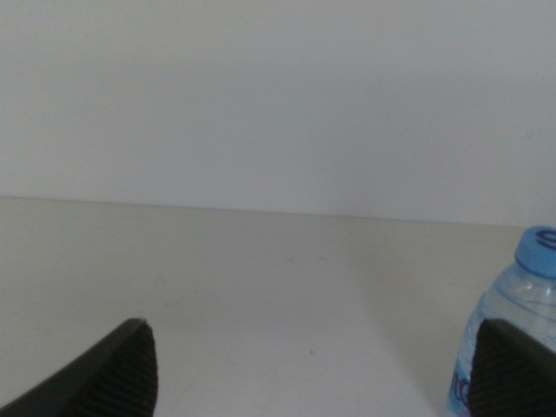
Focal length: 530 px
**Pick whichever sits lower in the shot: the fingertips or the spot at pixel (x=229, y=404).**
the spot at pixel (x=229, y=404)

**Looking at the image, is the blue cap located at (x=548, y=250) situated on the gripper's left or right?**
right

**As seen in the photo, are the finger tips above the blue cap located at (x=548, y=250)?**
no

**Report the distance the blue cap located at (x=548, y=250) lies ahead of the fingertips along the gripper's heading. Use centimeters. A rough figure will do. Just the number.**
16

